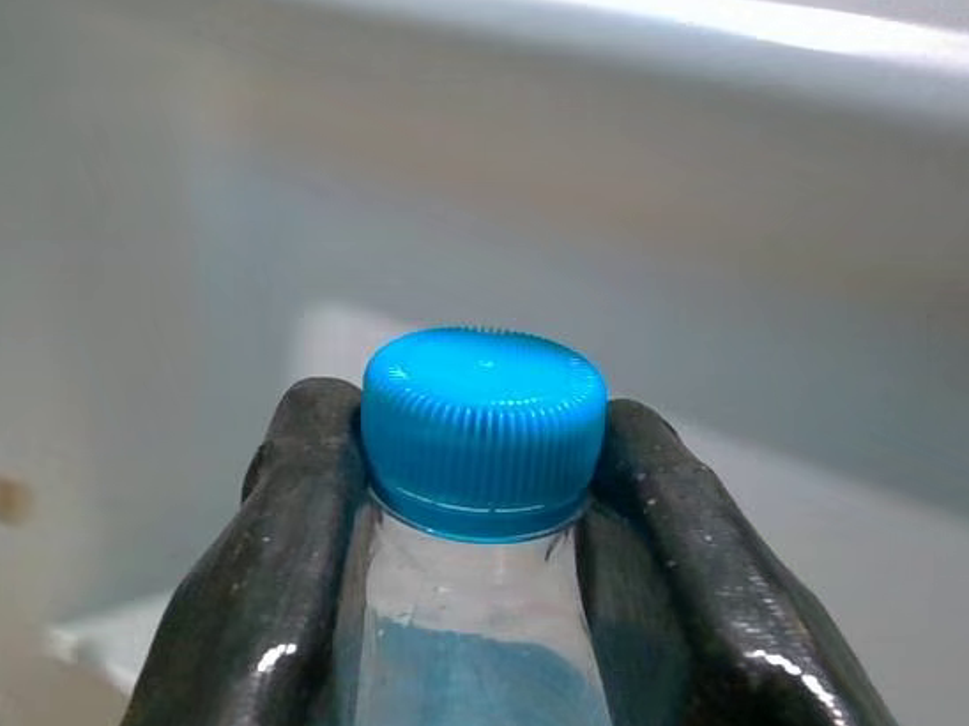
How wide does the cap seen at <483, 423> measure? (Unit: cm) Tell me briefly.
3cm, roughly.

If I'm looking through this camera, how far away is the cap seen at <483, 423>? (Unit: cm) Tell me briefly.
Somewhere near 7cm.

